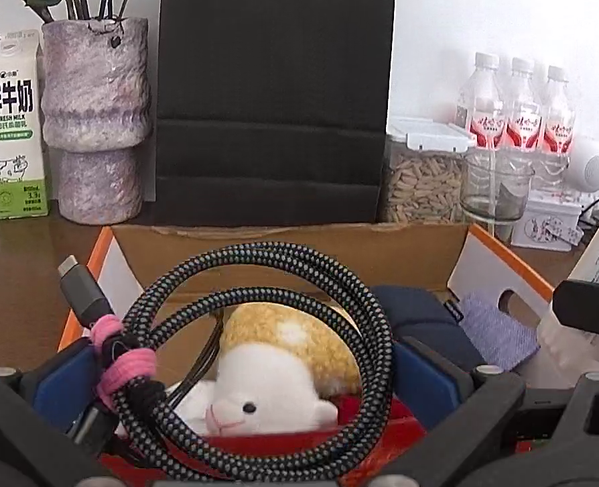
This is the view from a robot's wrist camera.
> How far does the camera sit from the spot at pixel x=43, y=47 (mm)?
The camera is 480 mm from the spot at pixel x=43, y=47.
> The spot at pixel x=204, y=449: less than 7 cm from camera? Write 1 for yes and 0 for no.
0
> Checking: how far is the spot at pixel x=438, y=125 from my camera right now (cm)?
I'd say 62.6 cm.
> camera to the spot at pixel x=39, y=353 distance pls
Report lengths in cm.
Roughly 34.1 cm.
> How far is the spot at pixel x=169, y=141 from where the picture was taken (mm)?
Around 530 mm.
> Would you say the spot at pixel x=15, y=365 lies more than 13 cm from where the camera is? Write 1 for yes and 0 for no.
1
